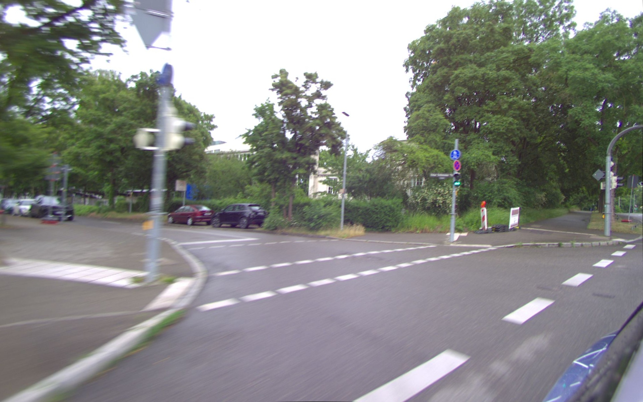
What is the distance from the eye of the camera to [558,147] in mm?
26058

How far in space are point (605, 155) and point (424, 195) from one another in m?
11.2

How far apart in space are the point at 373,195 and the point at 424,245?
921 centimetres

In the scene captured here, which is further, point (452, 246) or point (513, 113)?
point (513, 113)

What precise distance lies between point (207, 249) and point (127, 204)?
33715 mm

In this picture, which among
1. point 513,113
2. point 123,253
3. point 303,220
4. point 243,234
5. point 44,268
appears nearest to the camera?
point 44,268

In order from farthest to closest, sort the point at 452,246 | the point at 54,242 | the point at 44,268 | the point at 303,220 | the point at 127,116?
the point at 127,116
the point at 303,220
the point at 452,246
the point at 54,242
the point at 44,268

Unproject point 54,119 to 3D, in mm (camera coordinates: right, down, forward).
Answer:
(-17147, -4912, 21729)

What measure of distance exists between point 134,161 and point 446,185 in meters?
23.9

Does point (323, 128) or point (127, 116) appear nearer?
point (323, 128)

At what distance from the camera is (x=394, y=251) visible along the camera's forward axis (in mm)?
10277

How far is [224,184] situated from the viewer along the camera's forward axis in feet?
99.1

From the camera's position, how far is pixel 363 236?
15673mm

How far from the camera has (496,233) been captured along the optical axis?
49.6 feet

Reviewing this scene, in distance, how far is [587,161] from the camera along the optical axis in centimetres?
2460

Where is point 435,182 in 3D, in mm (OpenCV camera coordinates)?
(6905, -849, 19459)

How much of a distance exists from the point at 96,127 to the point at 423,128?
28.1m

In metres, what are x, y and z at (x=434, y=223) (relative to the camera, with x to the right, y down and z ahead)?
(6.05, 1.31, 17.19)

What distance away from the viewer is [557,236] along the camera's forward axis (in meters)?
14.1

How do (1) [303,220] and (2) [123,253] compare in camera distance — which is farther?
(1) [303,220]

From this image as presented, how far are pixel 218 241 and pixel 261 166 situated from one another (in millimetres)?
7736

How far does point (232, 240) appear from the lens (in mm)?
12402

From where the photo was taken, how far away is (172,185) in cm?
2767
